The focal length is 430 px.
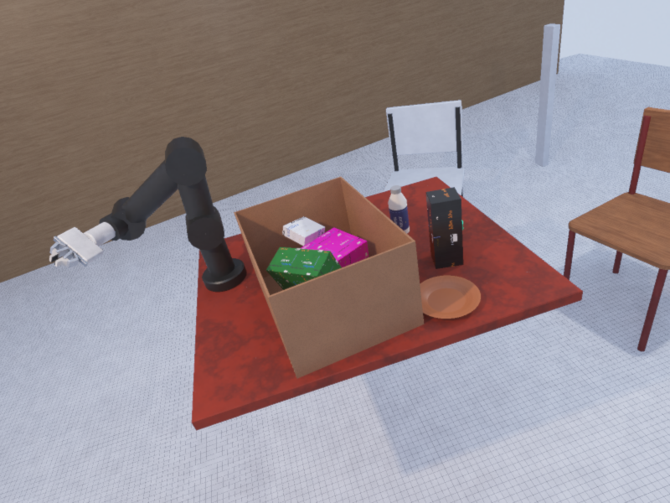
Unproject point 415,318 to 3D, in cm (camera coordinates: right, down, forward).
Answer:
(17.5, 14.4, 92.8)

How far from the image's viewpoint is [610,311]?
6.616ft

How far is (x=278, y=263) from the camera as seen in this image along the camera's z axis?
0.895 metres

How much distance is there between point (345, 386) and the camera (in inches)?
76.80

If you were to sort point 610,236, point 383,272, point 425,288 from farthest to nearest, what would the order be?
point 610,236
point 425,288
point 383,272

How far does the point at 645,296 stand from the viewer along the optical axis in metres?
2.053

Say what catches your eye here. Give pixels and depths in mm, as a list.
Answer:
- bottle (399,209): 1216 mm
- box (445,227): 1032 mm

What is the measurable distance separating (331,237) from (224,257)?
317mm

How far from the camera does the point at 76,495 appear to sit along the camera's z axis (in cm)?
175.3

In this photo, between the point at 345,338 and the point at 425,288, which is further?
the point at 425,288

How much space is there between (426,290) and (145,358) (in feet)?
6.281

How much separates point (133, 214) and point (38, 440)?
1.563 meters

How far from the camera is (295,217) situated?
1159 mm

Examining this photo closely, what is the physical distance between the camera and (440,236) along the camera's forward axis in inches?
41.19

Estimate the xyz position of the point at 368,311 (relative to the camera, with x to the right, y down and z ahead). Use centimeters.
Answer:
(6.7, 12.2, 86.9)

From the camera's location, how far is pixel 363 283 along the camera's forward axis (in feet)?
2.729

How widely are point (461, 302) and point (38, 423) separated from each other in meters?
2.220

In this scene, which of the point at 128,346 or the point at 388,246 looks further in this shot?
the point at 128,346
